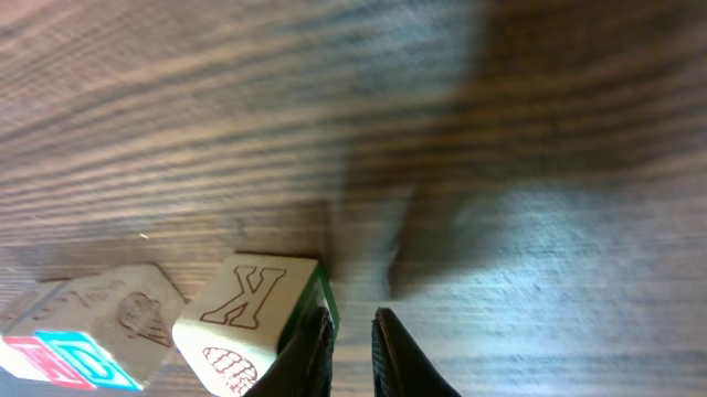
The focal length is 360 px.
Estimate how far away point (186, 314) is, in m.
0.092
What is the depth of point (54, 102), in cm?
9.8
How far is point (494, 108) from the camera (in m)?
0.065
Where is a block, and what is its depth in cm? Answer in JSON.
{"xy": [234, 329], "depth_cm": 8.5}
